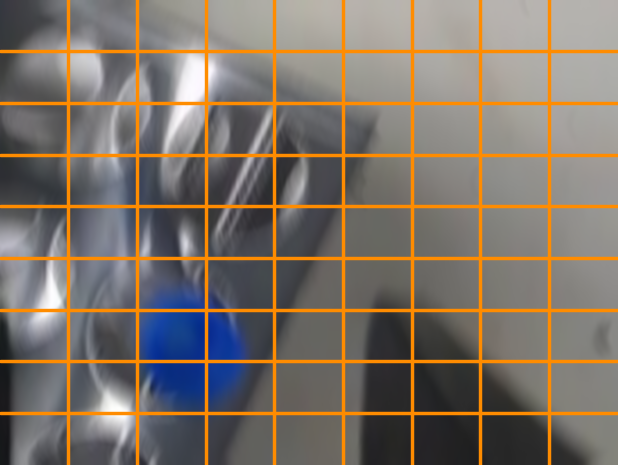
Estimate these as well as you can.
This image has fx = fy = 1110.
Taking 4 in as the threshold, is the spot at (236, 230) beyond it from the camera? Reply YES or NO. YES
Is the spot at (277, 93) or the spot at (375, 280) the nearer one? the spot at (277, 93)
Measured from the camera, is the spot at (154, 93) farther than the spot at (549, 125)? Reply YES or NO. NO
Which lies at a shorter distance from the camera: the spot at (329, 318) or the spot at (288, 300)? the spot at (288, 300)
